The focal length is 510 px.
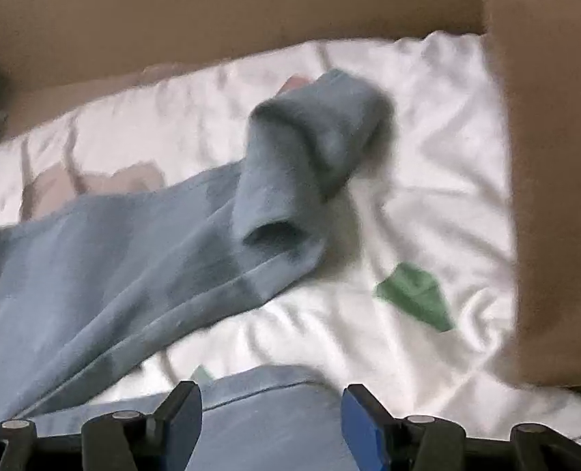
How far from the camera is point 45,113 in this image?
2.117 ft

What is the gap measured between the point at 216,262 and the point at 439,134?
0.652 ft

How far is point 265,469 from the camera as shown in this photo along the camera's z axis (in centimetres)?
25.3

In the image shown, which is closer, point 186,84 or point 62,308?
point 62,308

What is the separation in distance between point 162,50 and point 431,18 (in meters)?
0.32

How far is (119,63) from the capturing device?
619 millimetres

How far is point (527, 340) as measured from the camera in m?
0.23

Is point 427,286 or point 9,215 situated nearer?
point 427,286

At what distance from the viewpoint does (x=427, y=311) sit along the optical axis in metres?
0.31

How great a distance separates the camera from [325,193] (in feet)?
1.23

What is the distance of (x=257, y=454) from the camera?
0.862ft

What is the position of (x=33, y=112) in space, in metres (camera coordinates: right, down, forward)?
(-0.377, -0.190, 0.662)

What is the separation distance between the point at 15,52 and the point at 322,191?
0.57 meters

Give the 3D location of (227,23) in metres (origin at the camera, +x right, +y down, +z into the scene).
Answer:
(-0.069, -0.235, 0.518)

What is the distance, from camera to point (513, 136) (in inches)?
9.92

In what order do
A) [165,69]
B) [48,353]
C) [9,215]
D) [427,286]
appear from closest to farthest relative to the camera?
[427,286], [48,353], [9,215], [165,69]

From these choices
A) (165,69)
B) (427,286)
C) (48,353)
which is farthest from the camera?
(165,69)

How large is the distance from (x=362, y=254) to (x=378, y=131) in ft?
0.38

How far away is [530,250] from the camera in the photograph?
237 millimetres

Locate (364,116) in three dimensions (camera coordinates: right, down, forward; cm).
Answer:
(5.7, -9.4, 38.4)

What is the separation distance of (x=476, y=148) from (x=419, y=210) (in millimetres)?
73

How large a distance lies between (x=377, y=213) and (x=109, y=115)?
36.1cm

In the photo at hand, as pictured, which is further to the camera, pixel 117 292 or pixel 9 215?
pixel 9 215
